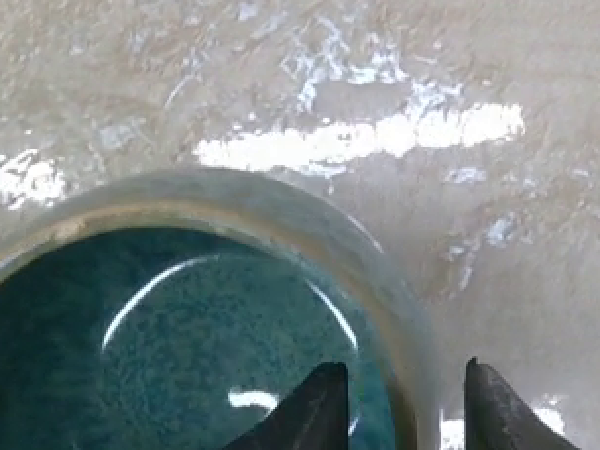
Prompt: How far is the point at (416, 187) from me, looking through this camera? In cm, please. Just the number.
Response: 21.8

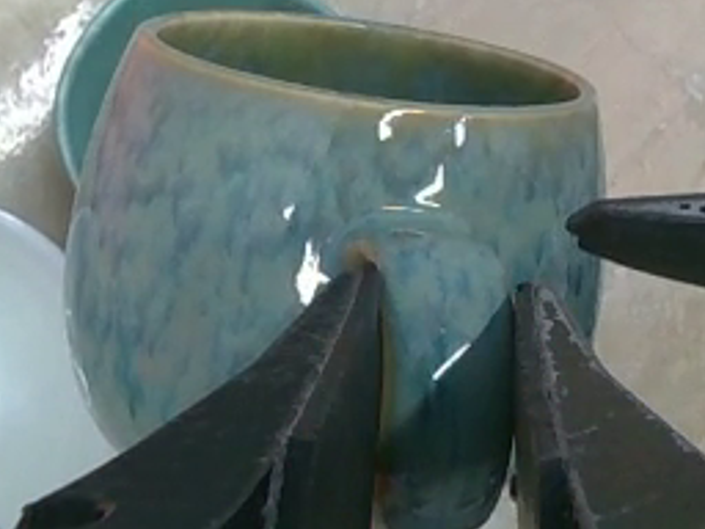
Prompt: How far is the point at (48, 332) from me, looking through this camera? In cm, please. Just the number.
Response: 33.5

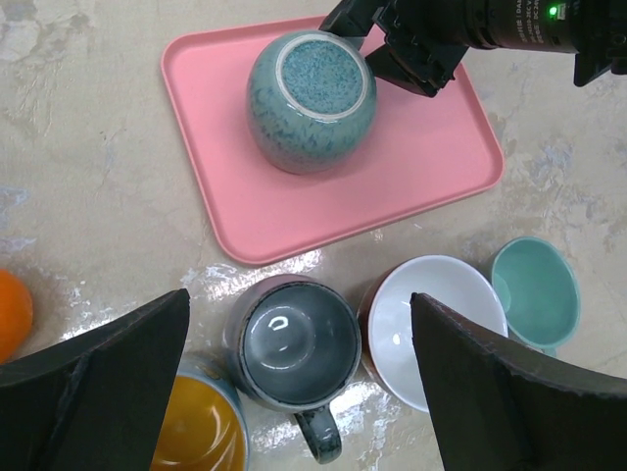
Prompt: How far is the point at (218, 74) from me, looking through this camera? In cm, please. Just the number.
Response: 35.3

